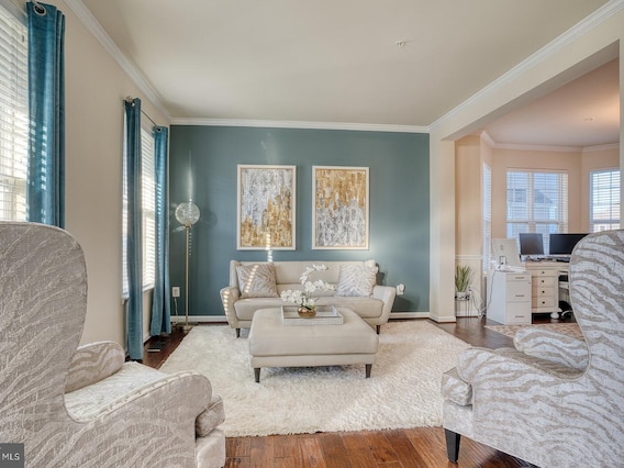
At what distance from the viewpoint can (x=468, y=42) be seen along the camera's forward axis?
2699 millimetres

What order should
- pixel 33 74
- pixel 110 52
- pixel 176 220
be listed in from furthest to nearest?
pixel 176 220 → pixel 110 52 → pixel 33 74

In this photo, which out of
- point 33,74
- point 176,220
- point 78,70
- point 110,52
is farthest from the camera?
point 176,220

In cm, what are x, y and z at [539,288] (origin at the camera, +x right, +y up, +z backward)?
(347, -83, -497)

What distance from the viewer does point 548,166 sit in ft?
19.7

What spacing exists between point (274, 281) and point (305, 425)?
91.0 inches

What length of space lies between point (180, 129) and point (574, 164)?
22.7ft

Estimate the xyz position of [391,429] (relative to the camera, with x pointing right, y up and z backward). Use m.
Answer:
(0.50, -1.24, -2.04)

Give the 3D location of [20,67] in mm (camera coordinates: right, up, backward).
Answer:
(-1695, 966, -1773)

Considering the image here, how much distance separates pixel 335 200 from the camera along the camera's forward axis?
4717mm

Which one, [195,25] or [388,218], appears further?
[388,218]

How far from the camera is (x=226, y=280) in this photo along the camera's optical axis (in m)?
4.54

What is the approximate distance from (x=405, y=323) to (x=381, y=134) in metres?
2.80

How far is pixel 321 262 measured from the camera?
4.65m

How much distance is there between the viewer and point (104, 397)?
126 cm

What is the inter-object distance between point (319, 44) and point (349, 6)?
1.63ft

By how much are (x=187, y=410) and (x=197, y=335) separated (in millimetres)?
2904

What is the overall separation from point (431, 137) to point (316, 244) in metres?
2.40

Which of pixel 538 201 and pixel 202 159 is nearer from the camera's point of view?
pixel 202 159

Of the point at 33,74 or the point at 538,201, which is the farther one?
the point at 538,201

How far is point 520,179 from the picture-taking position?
19.4ft

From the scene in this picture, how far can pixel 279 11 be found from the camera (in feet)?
7.47

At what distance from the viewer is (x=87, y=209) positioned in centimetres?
236
